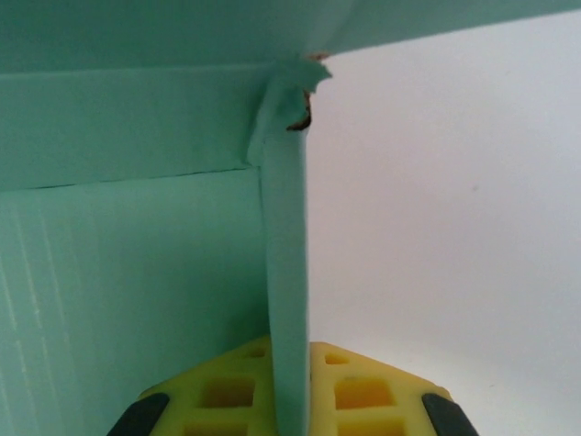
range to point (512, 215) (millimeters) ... 197
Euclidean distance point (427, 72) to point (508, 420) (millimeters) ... 187
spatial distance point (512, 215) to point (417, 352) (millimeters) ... 95
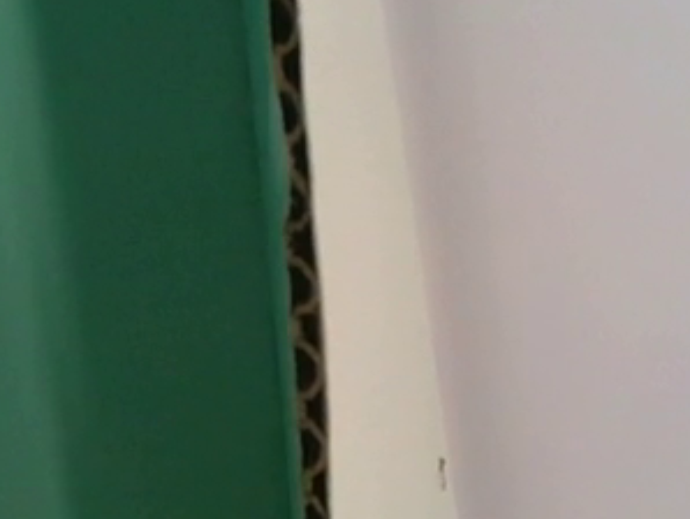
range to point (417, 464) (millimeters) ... 463
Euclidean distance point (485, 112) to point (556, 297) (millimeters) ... 114
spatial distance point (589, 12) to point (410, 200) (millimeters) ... 136
